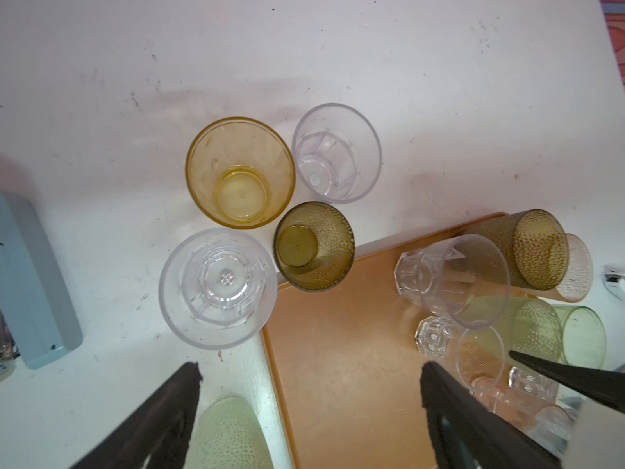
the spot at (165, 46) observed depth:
10.9 in
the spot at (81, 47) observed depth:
10.1 in
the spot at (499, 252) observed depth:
10.3 in
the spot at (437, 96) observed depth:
14.6 in
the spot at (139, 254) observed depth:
10.2 in
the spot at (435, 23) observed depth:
14.9 in
